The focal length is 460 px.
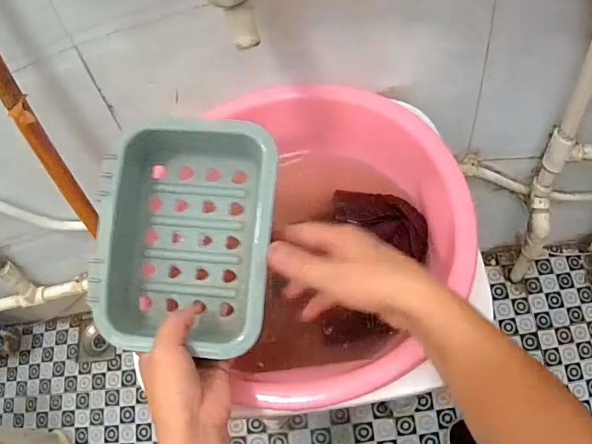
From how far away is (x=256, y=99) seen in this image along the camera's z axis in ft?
1.730

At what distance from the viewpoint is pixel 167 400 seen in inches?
10.95

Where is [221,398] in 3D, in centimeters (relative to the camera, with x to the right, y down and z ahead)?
(-5.4, 12.3, 30.6)

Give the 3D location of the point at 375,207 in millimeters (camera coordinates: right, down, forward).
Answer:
(84, -16, 483)

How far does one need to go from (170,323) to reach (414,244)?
256 mm

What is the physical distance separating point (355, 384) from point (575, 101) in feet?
1.462

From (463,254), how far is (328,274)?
6.13 inches

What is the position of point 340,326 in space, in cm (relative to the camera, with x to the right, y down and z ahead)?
(4.3, 9.9, 43.0)

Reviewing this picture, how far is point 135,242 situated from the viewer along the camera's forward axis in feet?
1.229

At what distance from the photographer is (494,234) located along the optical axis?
2.763 ft

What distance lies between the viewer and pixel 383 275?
301 mm

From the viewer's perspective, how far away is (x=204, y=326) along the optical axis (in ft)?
1.228

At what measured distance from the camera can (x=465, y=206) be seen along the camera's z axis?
0.414m

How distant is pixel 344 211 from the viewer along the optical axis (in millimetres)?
497

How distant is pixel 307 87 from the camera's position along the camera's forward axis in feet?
1.672
